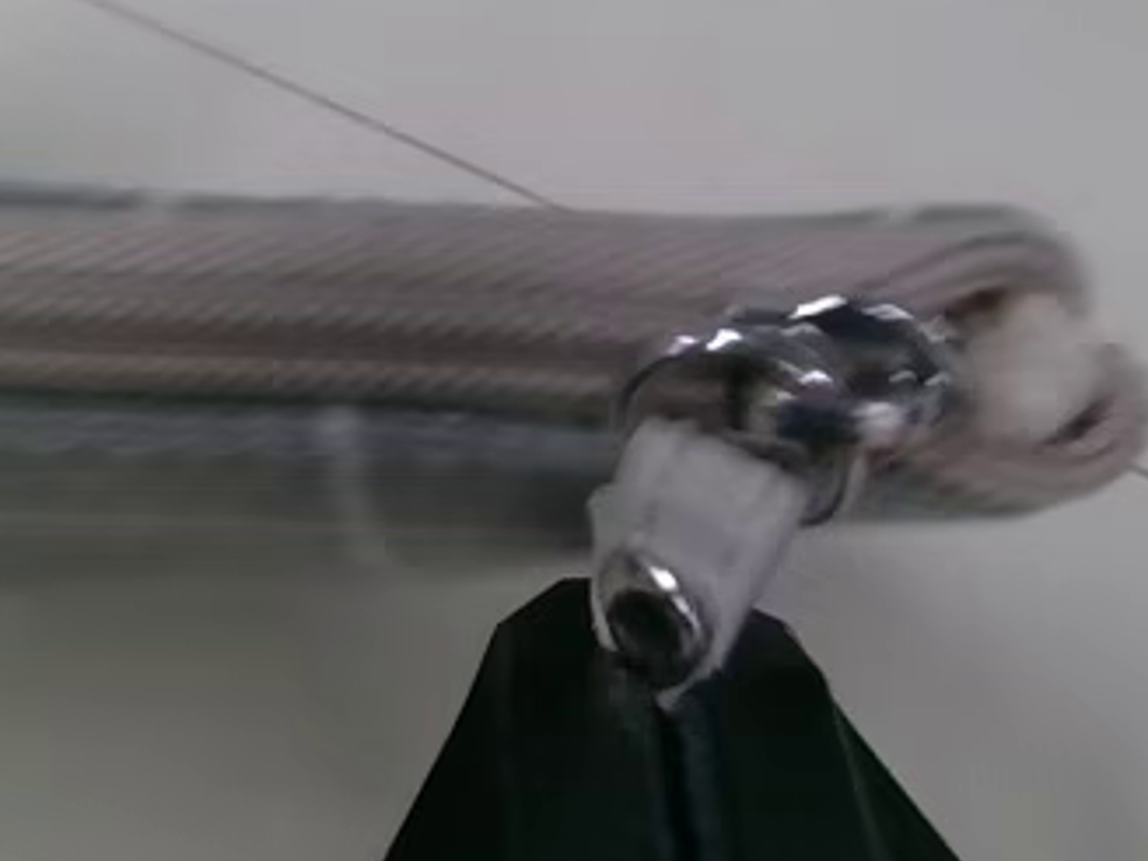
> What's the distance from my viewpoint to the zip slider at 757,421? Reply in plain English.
Estimated at 3.0 inches.
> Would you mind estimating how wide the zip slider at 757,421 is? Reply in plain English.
I'd estimate 0.5 inches.
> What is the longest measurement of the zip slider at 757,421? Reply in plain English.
It's about 0.9 inches long.
